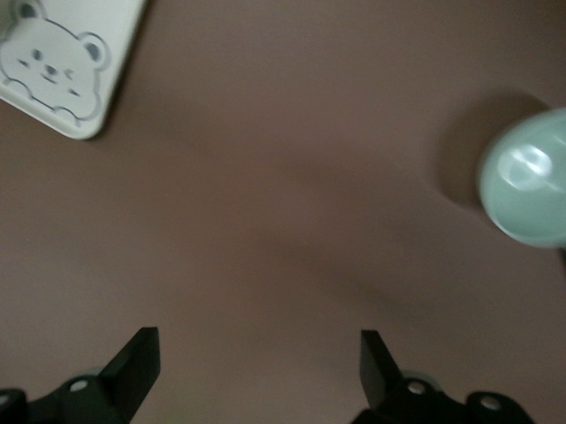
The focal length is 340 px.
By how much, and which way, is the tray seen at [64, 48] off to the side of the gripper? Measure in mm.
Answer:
217 mm to the left.
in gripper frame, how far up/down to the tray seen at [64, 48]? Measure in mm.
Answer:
209 mm up.
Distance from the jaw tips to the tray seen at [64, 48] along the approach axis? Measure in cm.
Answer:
Around 21.6 cm.
